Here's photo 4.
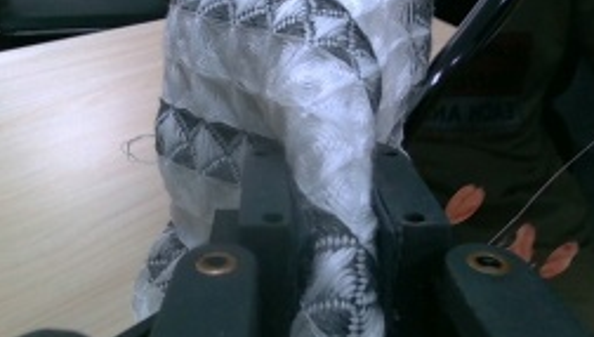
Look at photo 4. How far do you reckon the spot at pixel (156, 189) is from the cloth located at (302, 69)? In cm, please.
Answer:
Just about 26.0 cm.
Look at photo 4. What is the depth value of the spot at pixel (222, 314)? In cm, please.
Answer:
6.1 cm from the camera.
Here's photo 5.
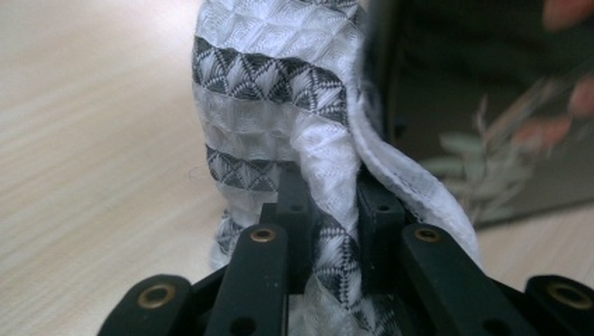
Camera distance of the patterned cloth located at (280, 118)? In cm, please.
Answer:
Roughly 9.1 cm.
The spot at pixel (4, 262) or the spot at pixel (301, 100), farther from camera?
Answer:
The spot at pixel (4, 262) is deeper.
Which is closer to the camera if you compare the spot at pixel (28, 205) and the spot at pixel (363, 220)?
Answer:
That would be the spot at pixel (363, 220).
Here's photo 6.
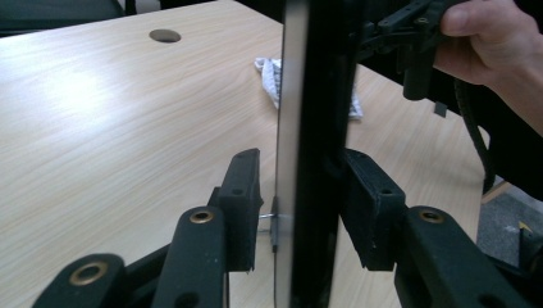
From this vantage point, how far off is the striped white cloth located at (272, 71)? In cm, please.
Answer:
The striped white cloth located at (272, 71) sits about 42.1 cm away.
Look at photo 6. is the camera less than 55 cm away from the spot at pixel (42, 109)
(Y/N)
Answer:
Y.
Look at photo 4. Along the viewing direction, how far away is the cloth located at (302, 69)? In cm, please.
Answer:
Maybe 8.9 cm.
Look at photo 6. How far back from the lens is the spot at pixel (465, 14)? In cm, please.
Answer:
Roughly 18.9 cm.
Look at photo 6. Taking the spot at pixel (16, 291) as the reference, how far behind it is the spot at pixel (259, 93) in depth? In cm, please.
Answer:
Depth difference is 22.0 cm.
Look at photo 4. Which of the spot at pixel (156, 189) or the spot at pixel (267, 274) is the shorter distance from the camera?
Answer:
the spot at pixel (267, 274)
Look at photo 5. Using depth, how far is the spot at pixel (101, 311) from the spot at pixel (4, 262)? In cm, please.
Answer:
~4.9 cm
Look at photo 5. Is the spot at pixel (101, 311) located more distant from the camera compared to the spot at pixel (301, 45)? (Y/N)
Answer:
Y.
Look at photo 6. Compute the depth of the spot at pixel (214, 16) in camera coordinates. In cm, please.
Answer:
It's 55.5 cm away.
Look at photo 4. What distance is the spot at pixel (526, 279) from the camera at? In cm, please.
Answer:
Maybe 6.9 cm.
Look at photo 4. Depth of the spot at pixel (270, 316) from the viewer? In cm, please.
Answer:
Its depth is about 7.9 cm.
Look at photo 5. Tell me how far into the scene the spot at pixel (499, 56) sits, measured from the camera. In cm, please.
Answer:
That's 7.1 cm.
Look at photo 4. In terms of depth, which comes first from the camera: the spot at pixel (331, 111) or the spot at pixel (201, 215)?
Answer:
That's the spot at pixel (331, 111).
